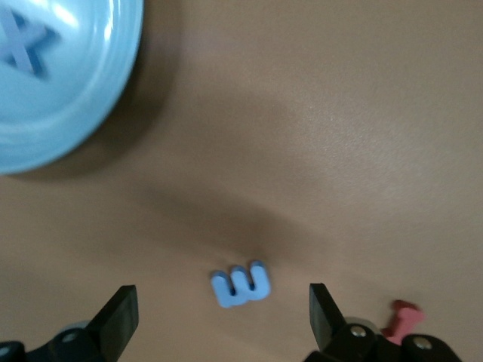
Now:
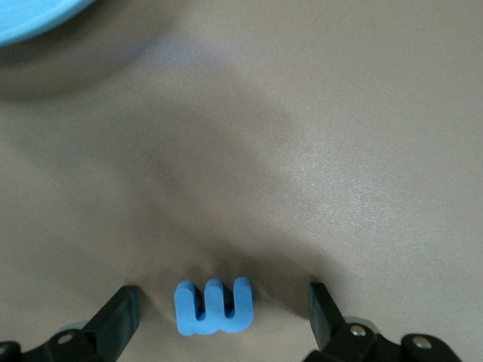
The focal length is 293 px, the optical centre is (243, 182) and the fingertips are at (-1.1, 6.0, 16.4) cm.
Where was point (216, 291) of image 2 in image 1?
[239, 274]
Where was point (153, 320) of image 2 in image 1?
[201, 301]
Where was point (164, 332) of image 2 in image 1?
[211, 307]
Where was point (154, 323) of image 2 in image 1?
[202, 303]
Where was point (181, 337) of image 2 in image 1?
[224, 309]
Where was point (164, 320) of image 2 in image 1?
[208, 300]
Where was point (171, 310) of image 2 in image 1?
[211, 292]
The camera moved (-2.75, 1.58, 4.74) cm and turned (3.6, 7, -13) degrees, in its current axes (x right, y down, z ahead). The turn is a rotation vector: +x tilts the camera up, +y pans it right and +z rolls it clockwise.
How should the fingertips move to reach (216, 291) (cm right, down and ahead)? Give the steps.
Match in image 1: (239, 274)
Lens distortion: small
Corrected for the turn = (239, 274) rotated by (-3.6, -7, 13) degrees = (179, 288)
Shift in x = 179 - 216 = -37 px
Pixels from centre = 179 - 243 = -64 px
Depth = (focal length * move right - pixels from centre * move ahead) / shift = (293 * (-2.75) - (-64) * 4.74) / (-37) = (-805.75 - (-303.36)) / (-37) = -502.39 / (-37) = 13.6 cm
Right of the camera = (x - centre x) * depth / focal length = (216 - 243) * 13.6 / 293 = -1.3 cm
Down from the camera = (y - centre y) * depth / focal length = (291 - 182) * 13.6 / 293 = 5.1 cm
From the fingertips = (right, down, depth) - fingertips = (-1.3, 5.1, 13.6) - (-1.1, 6.0, 16.4) = (-0.2, -0.9, -2.8) cm
Would the fingertips close on that exact spot? maybe
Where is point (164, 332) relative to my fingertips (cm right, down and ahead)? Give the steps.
Match in image 1: (211, 307)
Lens distortion: small
Corrected for the turn = (211, 307) rotated by (-3.6, -7, 13) degrees = (142, 318)
Shift in x = 142 - 164 = -22 px
Pixels from centre = 142 - 243 = -101 px
Depth = (focal length * move right - pixels from centre * move ahead) / shift = (293 * (-2.75) - (-101) * 4.74) / (-22) = (-805.75 - (-478.74)) / (-22) = -327.01 / (-22) = 14.9 cm
Right of the camera = (x - centre x) * depth / focal length = (164 - 243) * 14.9 / 293 = -4.0 cm
Down from the camera = (y - centre y) * depth / focal length = (332 - 182) * 14.9 / 293 = 7.6 cm
From the fingertips = (right, down, depth) - fingertips = (-4.0, 7.6, 14.9) - (-1.1, 6.0, 16.4) = (-2.9, 1.6, -1.5) cm
Would the fingertips close on that exact spot? maybe
